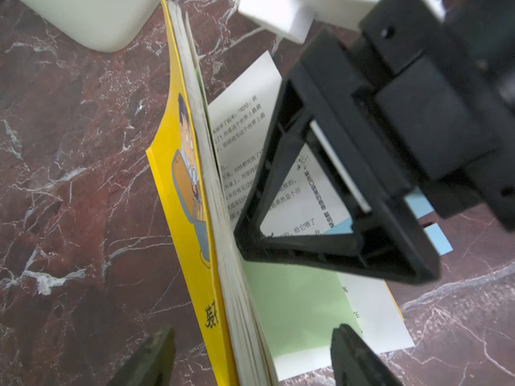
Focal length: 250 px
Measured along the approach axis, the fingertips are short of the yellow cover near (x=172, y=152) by 6.1 inches.
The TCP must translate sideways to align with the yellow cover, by 2.8 inches left.
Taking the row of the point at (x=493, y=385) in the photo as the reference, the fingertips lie above it.
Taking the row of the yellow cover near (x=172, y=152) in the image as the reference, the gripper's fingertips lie below it.
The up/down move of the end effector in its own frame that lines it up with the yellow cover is 0.7 inches up.
